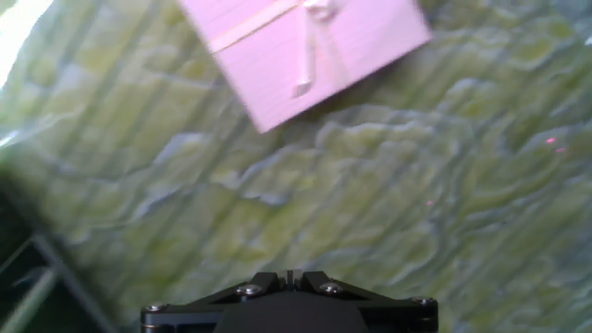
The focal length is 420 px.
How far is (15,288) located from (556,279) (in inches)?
22.35

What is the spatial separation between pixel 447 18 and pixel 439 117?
0.093 m

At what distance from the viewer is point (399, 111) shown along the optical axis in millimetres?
415

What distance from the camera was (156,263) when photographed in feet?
1.503

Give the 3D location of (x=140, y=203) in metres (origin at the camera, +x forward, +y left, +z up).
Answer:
(0.432, 0.163, -0.042)

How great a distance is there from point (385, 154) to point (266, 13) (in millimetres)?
197

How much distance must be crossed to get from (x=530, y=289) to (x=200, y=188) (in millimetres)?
408

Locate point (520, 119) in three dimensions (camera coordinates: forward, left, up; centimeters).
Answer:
(42.7, -22.5, 4.4)

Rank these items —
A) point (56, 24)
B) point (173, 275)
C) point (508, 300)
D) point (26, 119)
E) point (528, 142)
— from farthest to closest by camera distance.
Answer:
1. point (508, 300)
2. point (173, 275)
3. point (528, 142)
4. point (26, 119)
5. point (56, 24)

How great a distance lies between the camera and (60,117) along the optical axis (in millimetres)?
394

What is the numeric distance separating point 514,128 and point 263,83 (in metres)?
0.273

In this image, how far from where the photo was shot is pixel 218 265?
0.464 m

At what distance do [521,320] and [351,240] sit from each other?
25.1cm

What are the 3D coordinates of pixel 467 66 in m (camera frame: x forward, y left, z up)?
(0.404, -0.162, 0.093)

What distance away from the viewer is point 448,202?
17.91 inches

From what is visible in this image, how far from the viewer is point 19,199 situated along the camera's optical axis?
1.380 feet

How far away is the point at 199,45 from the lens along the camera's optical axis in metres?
0.381

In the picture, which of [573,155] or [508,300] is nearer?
[573,155]

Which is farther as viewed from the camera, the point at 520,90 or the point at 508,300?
the point at 508,300

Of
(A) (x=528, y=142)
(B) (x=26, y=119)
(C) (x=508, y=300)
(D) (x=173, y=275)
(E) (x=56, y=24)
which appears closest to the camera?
(E) (x=56, y=24)

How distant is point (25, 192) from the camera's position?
0.419 m

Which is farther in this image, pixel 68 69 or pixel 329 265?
pixel 329 265

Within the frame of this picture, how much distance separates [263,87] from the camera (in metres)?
0.320
